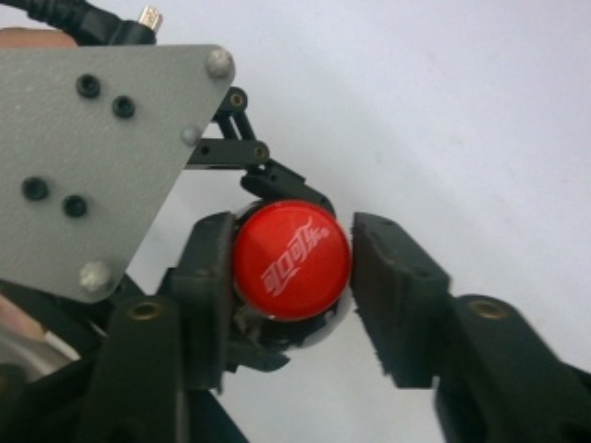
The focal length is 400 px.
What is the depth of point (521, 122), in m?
0.33
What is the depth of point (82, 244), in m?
0.11
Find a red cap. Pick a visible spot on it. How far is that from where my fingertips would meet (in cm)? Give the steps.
Where the fingertips would meet: pixel (289, 251), depth: about 11.2 cm
Red cap: pixel (292, 253), depth: about 9.7 cm
Forward = object depth - fingertip depth = 9.7 - 11.2 = -1.5 cm
Right of the fingertips: about 0.0 cm
Down from the fingertips: about -0.1 cm
Straight-line distance = sqrt(forward^2 + right^2 + down^2) = sqrt((-1.5)^2 + 0.0^2 + (-0.1)^2) = 1.5 cm
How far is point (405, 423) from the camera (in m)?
0.29
